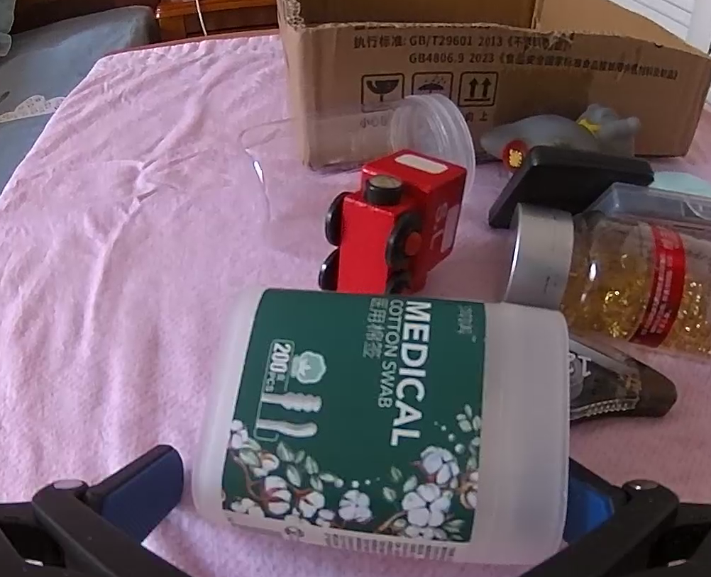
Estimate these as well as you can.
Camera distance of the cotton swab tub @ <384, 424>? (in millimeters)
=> 109
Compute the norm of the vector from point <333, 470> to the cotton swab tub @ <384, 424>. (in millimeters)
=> 14
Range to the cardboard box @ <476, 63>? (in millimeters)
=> 232
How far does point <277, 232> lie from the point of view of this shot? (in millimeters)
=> 227
